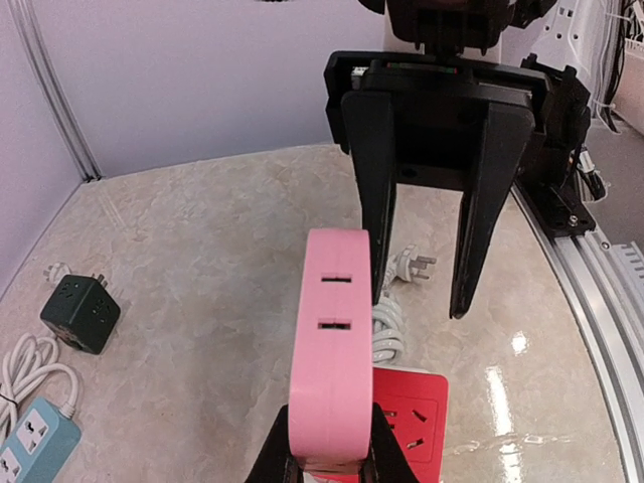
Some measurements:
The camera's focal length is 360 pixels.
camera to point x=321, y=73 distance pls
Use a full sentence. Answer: The z-distance from the camera to point x=321, y=73 is 522 millimetres.
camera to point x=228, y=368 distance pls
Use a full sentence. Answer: The z-distance from the camera to point x=228, y=368 is 273 millimetres.
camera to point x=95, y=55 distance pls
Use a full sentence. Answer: The z-distance from the camera to point x=95, y=55 is 479 millimetres.
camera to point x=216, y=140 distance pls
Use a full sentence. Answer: The z-distance from the camera to point x=216, y=140 is 606 millimetres.
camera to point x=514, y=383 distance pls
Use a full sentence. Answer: The z-distance from the camera to point x=514, y=383 is 228 millimetres.
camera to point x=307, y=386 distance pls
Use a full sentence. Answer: The z-distance from the camera to point x=307, y=386 is 65 millimetres.
